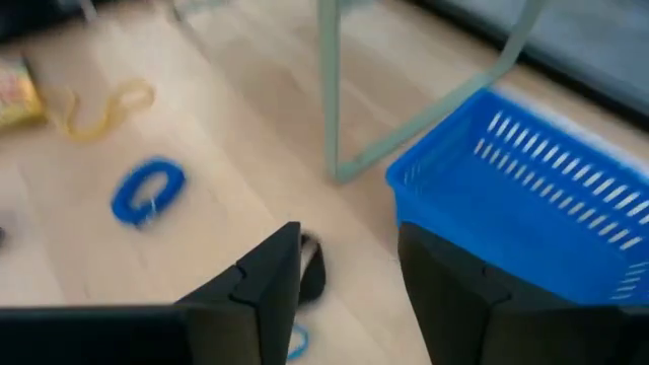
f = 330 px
fingertips to the blue plastic basket @ column 503, row 186, forward component along the approach axis only? -> Still 138 millimetres.
Left/right offset of the blue plastic basket @ column 503, row 186 with respect to the end effector? -> 127 millimetres right, approximately.
